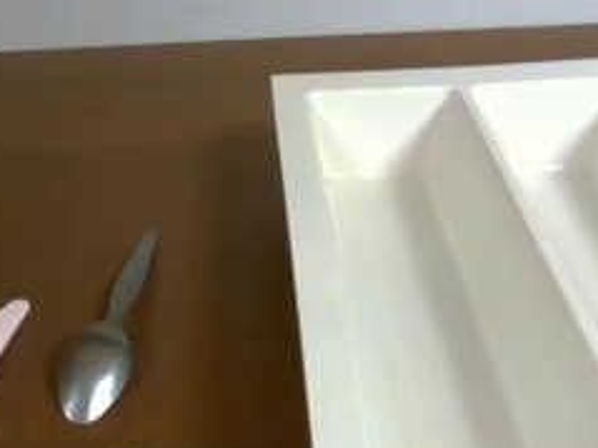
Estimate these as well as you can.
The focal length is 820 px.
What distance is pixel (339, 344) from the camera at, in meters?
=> about 0.273 meters
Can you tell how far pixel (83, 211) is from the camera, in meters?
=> about 0.422 meters
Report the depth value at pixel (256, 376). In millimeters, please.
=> about 327 millimeters
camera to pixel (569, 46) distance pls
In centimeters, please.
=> about 59.2 centimeters
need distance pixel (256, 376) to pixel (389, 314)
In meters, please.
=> about 0.068 meters
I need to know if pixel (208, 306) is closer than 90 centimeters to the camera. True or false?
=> true
